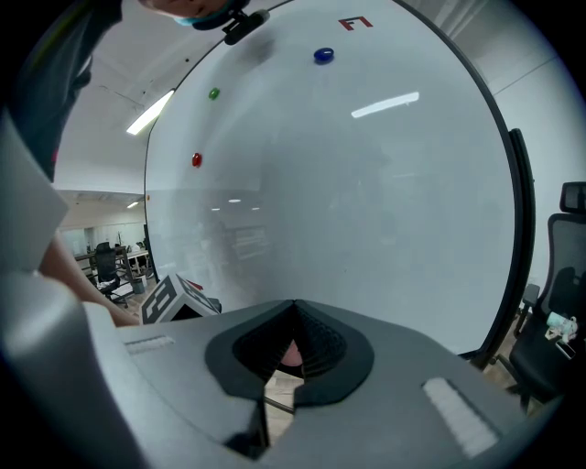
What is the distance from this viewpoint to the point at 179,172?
0.29m

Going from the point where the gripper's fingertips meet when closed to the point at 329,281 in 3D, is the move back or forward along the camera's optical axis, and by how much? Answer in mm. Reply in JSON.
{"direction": "forward", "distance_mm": 57}

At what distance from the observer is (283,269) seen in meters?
0.19

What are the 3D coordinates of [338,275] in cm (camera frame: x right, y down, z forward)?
(5.2, 5.1, 15.7)

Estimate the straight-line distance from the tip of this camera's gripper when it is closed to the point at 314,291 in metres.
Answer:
0.08

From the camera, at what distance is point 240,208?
207 millimetres

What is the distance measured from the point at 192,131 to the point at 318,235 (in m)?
0.39

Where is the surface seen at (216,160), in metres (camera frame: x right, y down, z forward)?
(-0.143, -0.133, 0.219)

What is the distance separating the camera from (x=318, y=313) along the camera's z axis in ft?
0.26

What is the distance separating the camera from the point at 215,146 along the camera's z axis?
8.50 inches

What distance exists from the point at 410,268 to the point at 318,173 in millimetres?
147

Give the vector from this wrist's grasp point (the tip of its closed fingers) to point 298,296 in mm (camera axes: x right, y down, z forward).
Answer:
(12, 37, 80)

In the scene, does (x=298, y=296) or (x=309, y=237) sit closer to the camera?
(x=309, y=237)

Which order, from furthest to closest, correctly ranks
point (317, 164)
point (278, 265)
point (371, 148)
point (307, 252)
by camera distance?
1. point (278, 265)
2. point (307, 252)
3. point (317, 164)
4. point (371, 148)

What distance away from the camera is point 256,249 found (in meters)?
0.20

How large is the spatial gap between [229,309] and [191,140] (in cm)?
40.9

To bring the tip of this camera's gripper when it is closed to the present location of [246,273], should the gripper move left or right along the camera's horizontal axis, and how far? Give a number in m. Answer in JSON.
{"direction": "left", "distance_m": 0.074}

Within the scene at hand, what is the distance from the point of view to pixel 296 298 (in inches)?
7.40

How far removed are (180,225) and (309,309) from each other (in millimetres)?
401

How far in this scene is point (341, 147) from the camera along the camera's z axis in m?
0.13

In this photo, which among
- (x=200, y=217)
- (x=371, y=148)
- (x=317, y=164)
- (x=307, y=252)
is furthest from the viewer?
(x=200, y=217)

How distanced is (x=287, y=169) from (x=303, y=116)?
0.235 ft

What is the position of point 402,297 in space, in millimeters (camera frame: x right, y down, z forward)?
(124, 74, 127)

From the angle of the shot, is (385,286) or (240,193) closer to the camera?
(385,286)

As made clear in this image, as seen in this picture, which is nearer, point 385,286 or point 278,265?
point 385,286

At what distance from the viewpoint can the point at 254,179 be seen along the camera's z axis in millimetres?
188

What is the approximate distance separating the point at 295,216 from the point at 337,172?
7.1cm
